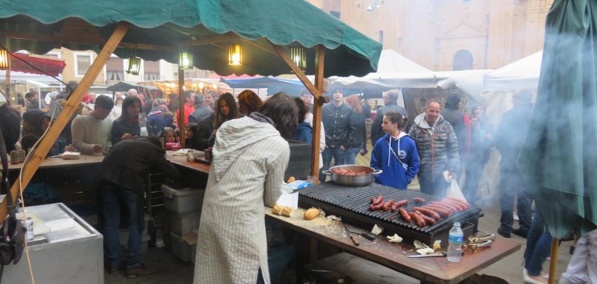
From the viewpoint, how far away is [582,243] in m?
3.13

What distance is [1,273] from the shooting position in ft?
7.74

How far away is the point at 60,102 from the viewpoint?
8.31 feet

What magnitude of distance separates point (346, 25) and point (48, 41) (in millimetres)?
4374

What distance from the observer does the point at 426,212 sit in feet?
10.00

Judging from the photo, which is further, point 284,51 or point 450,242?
point 284,51

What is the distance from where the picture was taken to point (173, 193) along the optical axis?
488cm

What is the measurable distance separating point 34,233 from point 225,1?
228 cm

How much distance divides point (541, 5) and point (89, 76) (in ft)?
24.5

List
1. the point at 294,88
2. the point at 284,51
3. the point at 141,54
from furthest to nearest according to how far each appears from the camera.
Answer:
the point at 294,88 > the point at 141,54 > the point at 284,51

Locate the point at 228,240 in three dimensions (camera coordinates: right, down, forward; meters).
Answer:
(-0.48, 0.67, 2.66)

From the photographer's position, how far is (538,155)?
2.33 m

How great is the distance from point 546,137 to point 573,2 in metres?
0.77

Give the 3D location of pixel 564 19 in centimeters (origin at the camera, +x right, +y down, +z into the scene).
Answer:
(150, -69, 220)

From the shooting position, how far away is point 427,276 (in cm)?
242

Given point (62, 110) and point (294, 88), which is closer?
point (62, 110)

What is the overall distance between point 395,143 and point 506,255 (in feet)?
7.45

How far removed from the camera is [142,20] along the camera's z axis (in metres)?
2.93

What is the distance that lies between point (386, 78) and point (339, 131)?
9.43 ft

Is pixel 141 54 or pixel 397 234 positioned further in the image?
pixel 141 54

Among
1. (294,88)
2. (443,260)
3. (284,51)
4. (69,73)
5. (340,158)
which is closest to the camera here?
(443,260)

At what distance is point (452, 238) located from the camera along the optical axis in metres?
2.64

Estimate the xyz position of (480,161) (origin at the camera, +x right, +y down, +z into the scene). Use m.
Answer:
(3.44, 0.37, 7.35)
